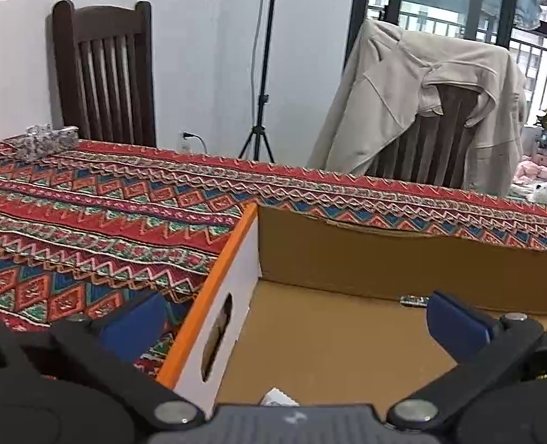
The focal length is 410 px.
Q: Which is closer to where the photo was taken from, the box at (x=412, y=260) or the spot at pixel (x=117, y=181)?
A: box at (x=412, y=260)
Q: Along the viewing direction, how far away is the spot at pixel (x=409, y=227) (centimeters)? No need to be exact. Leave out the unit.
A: 45
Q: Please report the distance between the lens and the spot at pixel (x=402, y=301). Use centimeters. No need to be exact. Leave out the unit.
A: 33
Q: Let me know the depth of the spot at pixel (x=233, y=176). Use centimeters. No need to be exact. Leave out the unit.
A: 54
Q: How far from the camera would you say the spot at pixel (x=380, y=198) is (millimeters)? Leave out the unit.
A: 520
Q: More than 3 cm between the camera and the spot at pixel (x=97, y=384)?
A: yes
